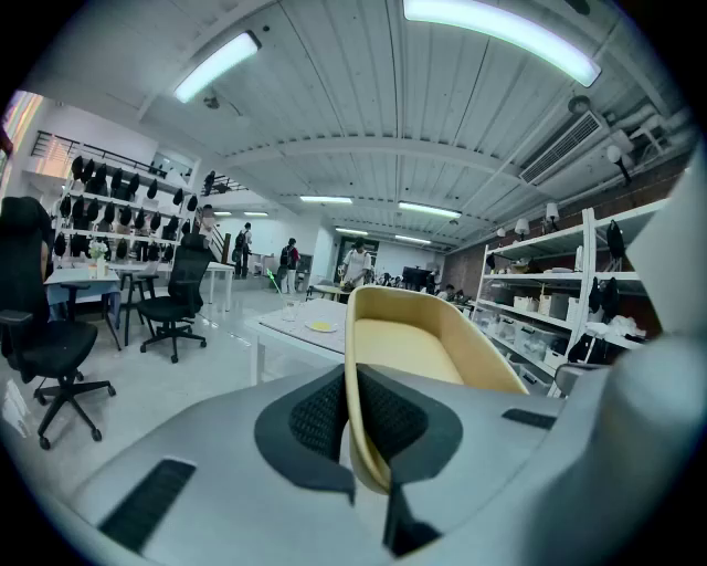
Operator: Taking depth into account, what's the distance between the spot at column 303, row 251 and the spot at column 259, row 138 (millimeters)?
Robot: They're about 3366 millimeters apart.
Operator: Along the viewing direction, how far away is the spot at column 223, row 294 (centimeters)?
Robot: Close to 331.7 centimeters.
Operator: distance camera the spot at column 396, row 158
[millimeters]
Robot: Close to 2254 millimeters.
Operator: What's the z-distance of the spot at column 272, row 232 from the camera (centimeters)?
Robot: Its depth is about 511.9 centimeters.
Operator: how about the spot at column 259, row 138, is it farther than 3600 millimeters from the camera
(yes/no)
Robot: no
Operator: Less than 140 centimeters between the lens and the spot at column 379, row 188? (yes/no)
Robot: no
